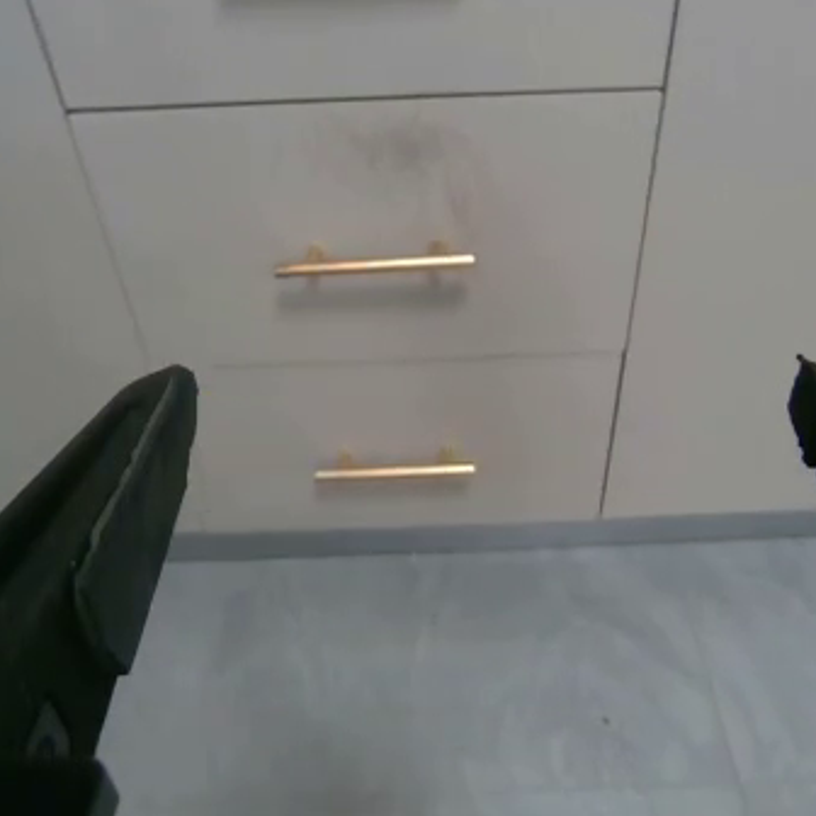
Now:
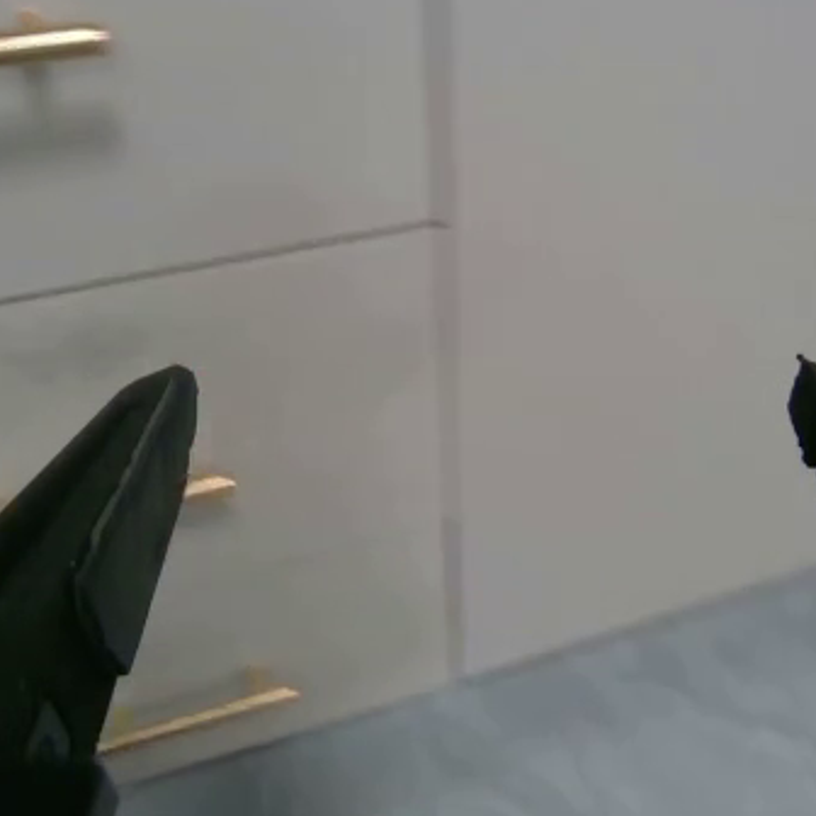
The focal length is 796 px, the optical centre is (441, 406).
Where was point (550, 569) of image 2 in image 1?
[695, 434]
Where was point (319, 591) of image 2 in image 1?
[510, 398]
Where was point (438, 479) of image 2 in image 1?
[620, 317]
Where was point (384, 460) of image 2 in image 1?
[583, 288]
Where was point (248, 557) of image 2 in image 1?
[467, 350]
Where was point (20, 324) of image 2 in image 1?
[372, 118]
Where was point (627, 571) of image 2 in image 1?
[763, 459]
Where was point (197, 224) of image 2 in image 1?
[498, 64]
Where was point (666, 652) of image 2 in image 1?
[787, 555]
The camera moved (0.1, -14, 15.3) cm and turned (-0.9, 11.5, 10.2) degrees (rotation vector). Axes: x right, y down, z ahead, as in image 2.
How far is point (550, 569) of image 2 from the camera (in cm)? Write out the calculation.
Same point in image 1: (695, 434)
Lens distortion: small
Corrected for the turn = (695, 434) rotated by (0.9, -11.5, -10.2) degrees = (528, 391)
Disparity in y = 391 − 569 = -178 px
Pixels from centre = 391 − 406 = -15 px
Depth = (focal length × move down − pixels from centre × move ahead) ÷ disparity = (796 × (-14) − (-15) × 15.3) ÷ (-178) = (-11144 − (-229.5)) ÷ (-178) = -10914.5 ÷ (-178) = 61.3 cm
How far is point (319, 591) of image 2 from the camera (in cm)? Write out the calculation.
Same point in image 1: (510, 398)
Lens distortion: small
Corrected for the turn = (510, 398) rotated by (0.9, -11.5, -10.2) degrees = (347, 388)
Disparity in y = 388 − 591 = -203 px
Pixels from centre = 388 − 406 = -18 px
Depth = (focal length × move down − pixels from centre × move ahead) ÷ disparity = (796 × (-14) − (-18) × 15.3) ÷ (-203) = (-11144 − (-275.4)) ÷ (-203) = -10868.6 ÷ (-203) = 53.5 cm
